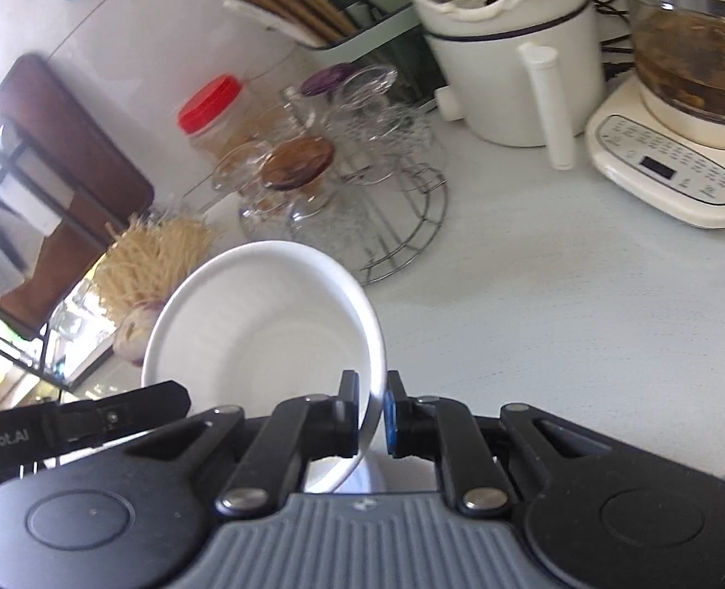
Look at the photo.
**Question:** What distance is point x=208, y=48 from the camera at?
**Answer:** It's roughly 425 millimeters from the lens.

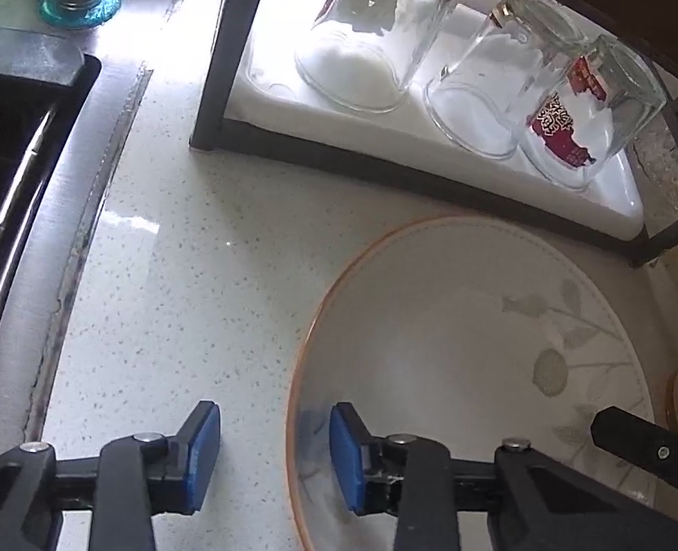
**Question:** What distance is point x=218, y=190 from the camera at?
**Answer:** It's roughly 208 millimeters from the lens.

